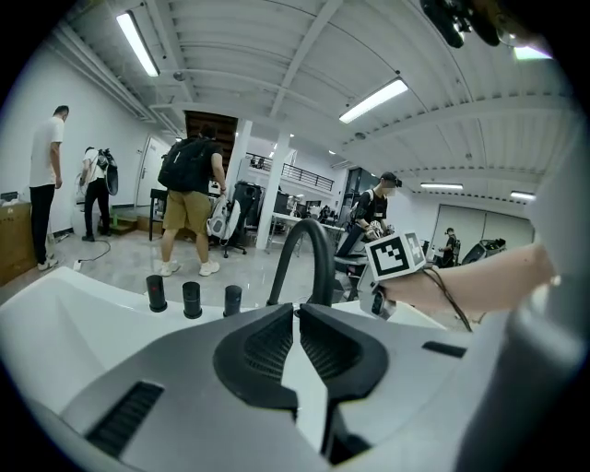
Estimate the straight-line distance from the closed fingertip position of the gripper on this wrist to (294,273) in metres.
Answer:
2.094

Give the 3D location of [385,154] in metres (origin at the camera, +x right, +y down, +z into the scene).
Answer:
(2.320, -2.054, 2.859)

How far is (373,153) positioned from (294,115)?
2.181 meters

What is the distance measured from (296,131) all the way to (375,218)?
2.553 meters

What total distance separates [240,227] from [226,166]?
2.736 metres

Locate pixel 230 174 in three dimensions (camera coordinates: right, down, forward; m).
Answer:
(-1.375, -1.312, 2.712)

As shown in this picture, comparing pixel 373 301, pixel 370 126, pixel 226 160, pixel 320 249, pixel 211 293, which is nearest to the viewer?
pixel 320 249

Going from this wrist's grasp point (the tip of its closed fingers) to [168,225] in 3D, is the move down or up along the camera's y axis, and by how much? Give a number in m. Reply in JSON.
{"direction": "up", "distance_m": 0.163}

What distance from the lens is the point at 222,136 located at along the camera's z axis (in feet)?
9.307

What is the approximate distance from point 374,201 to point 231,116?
10.390 ft

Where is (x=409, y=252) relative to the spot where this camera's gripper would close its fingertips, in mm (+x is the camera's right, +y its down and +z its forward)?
(166, -28, 64)

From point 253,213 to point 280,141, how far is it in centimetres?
169.4

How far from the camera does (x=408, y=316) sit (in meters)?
0.466

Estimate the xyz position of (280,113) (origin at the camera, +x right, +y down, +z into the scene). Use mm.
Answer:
(-279, -2578, 2391)

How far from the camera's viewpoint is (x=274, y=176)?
2704mm

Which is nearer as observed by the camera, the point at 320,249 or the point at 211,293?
the point at 320,249

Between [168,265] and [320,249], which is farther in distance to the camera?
[168,265]

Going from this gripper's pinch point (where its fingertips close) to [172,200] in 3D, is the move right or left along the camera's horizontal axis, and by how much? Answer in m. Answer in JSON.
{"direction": "left", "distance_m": 1.312}

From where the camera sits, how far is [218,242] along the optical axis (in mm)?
2489

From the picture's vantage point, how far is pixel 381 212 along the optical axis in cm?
147.3

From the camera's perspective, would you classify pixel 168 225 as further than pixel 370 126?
No

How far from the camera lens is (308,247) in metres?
3.954

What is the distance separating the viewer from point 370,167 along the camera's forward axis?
3.527 metres

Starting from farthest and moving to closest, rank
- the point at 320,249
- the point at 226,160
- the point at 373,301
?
the point at 226,160 > the point at 373,301 > the point at 320,249

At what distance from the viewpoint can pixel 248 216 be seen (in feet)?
9.984

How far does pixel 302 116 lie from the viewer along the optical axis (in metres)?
2.386

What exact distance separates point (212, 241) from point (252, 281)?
57.66 inches
